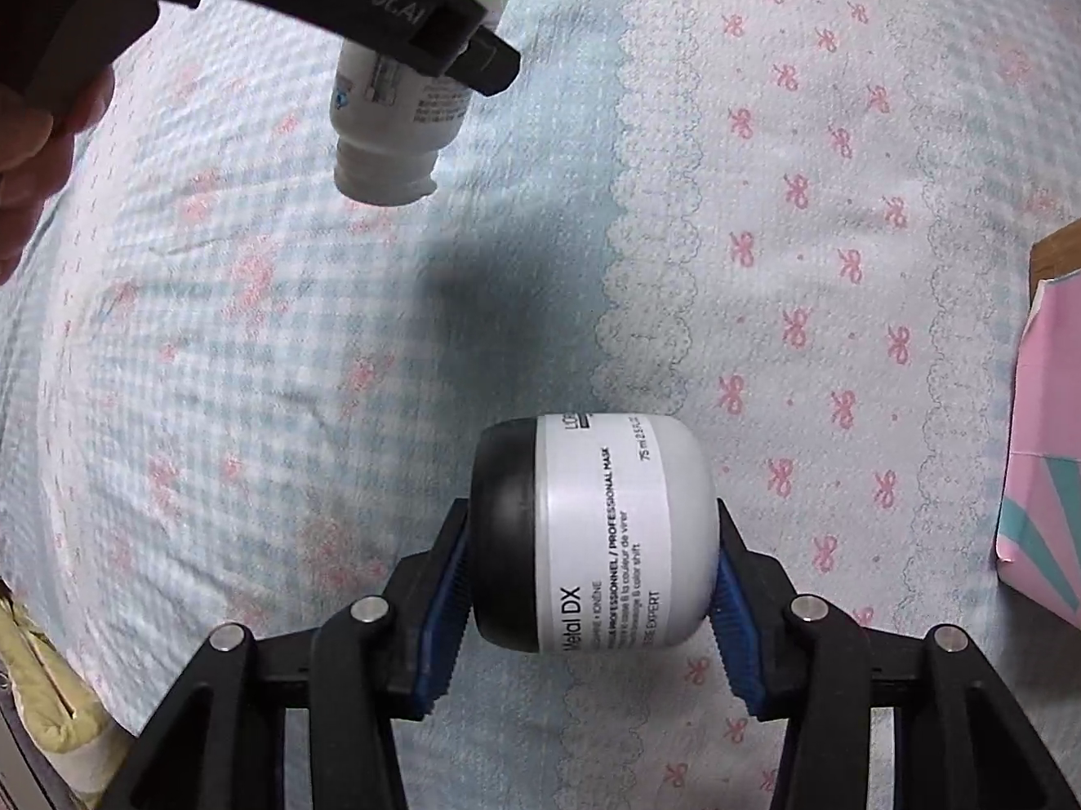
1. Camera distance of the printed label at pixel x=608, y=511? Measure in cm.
About 8.9 cm.
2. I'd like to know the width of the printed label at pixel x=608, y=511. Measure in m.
roughly 0.023 m
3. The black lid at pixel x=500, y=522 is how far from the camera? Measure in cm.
Maybe 9.0 cm.
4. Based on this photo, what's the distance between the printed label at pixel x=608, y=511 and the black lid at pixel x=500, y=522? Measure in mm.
20 mm or so.
